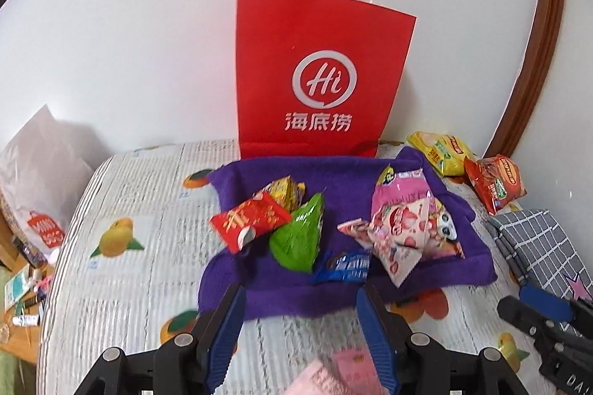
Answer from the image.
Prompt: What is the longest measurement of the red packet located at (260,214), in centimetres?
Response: 7.2 centimetres

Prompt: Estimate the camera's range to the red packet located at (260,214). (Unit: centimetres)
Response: 26.4 centimetres

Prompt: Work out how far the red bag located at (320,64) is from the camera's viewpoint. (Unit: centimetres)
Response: 27.1 centimetres

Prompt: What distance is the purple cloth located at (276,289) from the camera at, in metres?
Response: 0.230 metres

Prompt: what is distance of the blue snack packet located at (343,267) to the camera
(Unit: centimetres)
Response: 25.3 centimetres

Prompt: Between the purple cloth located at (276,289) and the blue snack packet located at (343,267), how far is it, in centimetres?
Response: 7.2 centimetres

